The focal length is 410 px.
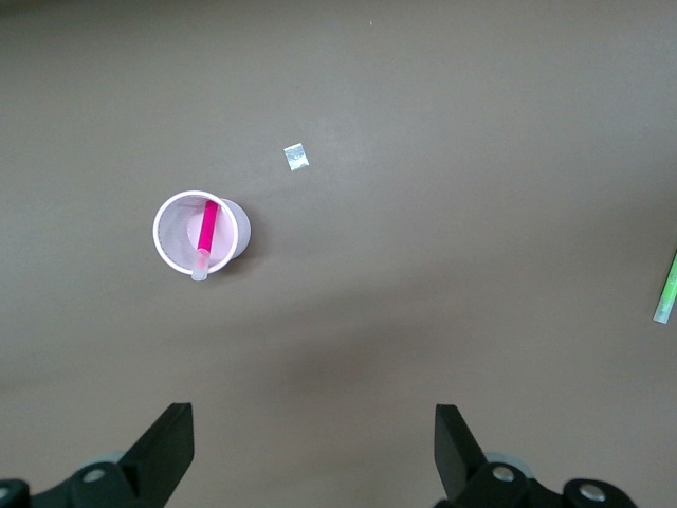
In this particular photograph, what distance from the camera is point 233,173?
1.711 ft

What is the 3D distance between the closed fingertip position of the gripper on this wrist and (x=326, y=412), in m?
0.423

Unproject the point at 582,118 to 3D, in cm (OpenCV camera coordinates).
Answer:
(31.4, -18.4, 53.1)

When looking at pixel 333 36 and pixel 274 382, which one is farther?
pixel 274 382

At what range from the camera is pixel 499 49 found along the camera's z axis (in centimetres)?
51.8

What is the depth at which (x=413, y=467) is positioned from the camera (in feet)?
1.882

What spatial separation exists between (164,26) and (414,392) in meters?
0.569

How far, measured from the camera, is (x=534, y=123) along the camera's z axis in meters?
0.530

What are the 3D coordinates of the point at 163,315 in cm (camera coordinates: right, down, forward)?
(-23.5, 7.5, 53.7)

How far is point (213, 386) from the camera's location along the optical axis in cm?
55.0

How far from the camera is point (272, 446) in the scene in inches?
22.14

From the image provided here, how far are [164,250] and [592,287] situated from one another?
1.798 feet

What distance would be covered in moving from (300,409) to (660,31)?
0.680 meters

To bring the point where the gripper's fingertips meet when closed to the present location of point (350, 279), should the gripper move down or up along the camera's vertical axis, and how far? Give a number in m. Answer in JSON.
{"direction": "up", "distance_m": 0.034}

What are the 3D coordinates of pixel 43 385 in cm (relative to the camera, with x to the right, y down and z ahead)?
(-39.6, 16.9, 54.1)

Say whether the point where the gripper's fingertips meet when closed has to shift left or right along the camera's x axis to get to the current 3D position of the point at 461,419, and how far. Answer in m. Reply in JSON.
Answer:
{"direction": "right", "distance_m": 0.051}

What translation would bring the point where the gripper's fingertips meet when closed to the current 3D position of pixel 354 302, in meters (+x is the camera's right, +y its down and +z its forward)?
(0.028, -0.004, 0.381)

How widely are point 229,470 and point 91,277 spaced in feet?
1.046

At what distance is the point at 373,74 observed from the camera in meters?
0.515

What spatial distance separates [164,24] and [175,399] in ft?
1.575

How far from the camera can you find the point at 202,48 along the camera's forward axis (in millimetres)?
504

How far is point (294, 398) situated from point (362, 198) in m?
0.284

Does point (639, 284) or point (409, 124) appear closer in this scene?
point (409, 124)

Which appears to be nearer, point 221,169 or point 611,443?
point 221,169

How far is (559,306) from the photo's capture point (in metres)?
0.557
